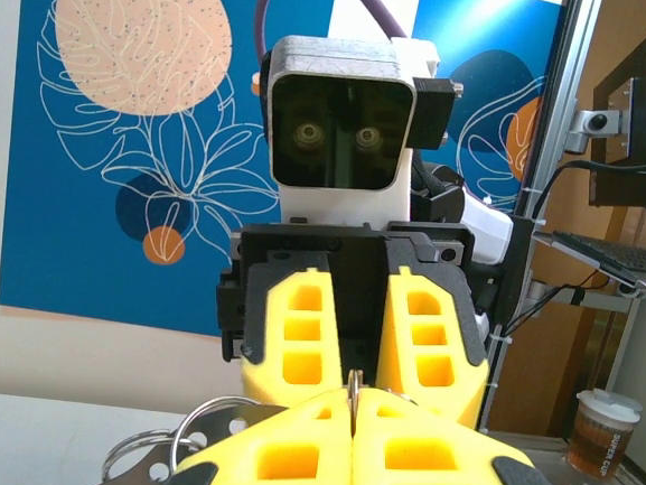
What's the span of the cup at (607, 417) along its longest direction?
143mm.
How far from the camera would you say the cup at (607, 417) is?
723mm.
